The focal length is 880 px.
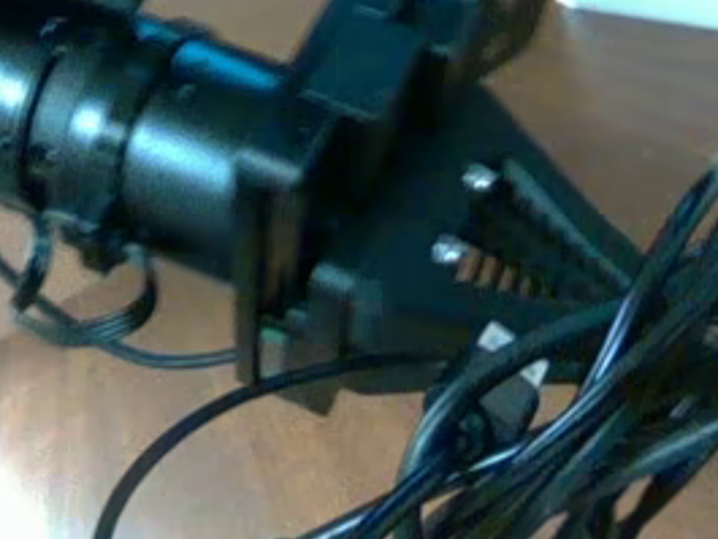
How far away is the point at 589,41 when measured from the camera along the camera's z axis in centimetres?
88.1

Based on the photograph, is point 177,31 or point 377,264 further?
point 177,31

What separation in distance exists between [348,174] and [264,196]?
0.022m

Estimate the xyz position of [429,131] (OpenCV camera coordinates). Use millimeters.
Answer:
(16, -31, 196)

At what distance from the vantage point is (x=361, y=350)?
0.634ft

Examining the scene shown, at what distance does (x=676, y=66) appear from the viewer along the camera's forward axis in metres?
0.756

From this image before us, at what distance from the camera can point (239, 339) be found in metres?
0.209

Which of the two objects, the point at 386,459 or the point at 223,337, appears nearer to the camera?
the point at 386,459

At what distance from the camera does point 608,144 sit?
69.0cm

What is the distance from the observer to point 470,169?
0.196 meters

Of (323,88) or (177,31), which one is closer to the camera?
(323,88)

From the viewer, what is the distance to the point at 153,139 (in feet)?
0.612

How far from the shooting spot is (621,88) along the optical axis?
0.767m

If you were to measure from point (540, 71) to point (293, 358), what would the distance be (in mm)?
733

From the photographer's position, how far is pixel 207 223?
0.188 meters

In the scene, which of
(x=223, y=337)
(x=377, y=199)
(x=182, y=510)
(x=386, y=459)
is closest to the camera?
(x=377, y=199)

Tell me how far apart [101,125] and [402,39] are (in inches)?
2.61

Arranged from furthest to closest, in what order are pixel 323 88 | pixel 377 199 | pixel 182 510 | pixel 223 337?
pixel 223 337
pixel 182 510
pixel 377 199
pixel 323 88

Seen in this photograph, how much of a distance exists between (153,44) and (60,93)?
0.90 inches

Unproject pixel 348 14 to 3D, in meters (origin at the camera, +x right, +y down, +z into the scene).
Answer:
(-0.002, -0.051, 0.176)

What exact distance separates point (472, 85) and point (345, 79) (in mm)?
48

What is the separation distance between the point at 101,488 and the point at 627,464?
51.5 cm

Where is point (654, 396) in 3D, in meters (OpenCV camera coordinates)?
(0.051, 0.022, 0.153)
